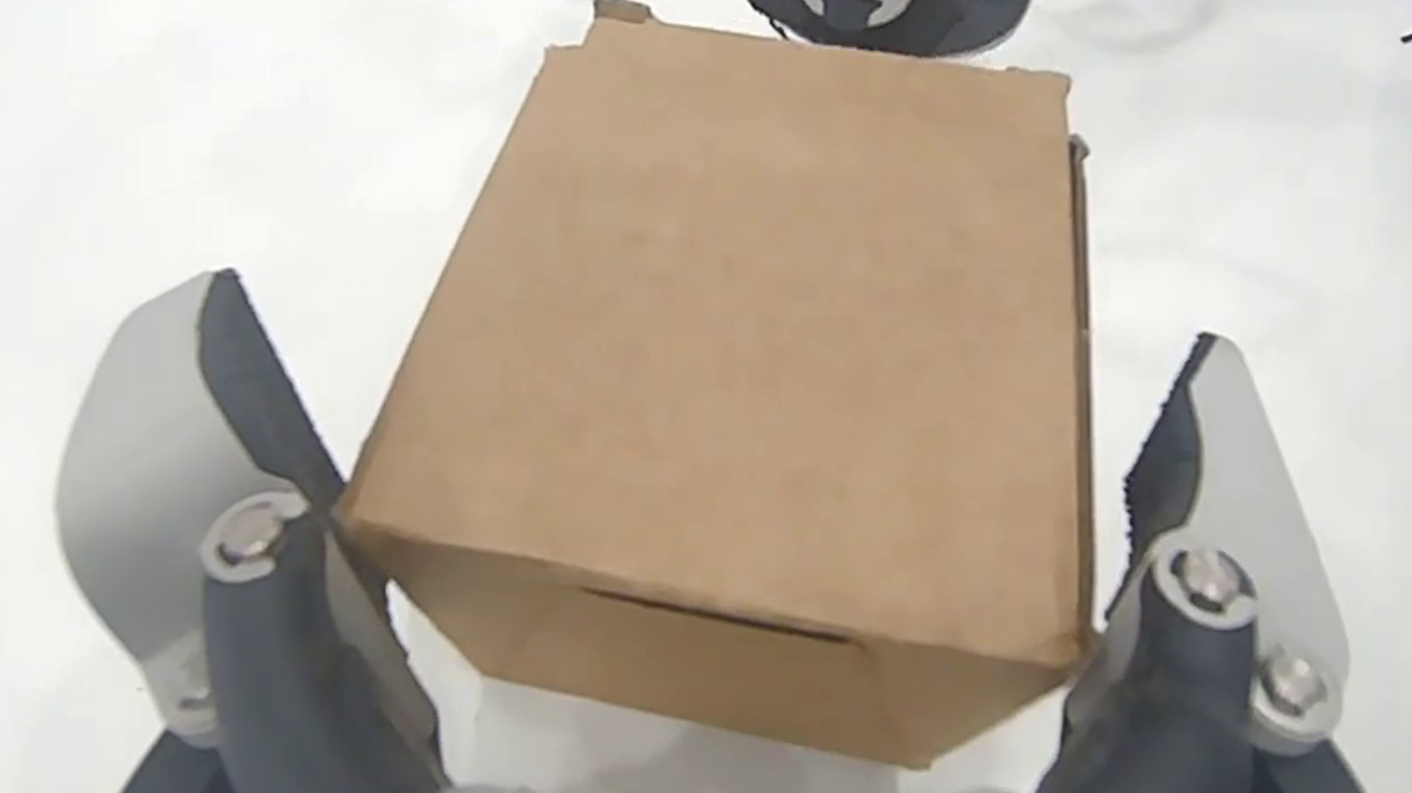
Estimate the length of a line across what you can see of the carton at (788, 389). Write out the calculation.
Actual size ~ 8.0 cm
Endpoints: (417, 327), (1088, 439)
Apparent size = sqrt((1088 - 417)**2 + (439 - 327)**2) = 680 px
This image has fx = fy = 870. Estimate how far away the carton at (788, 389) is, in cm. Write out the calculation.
Depth = focal length * actual size / apparent size = 870 * 8.0 / 680 = 10.2 cm
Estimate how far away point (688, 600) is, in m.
0.085
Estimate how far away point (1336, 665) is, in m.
0.079
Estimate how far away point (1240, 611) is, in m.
0.079
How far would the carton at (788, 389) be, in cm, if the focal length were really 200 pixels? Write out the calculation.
Depth = focal length * actual size / apparent size = 200 * 8.0 / 680 = 2.4 cm
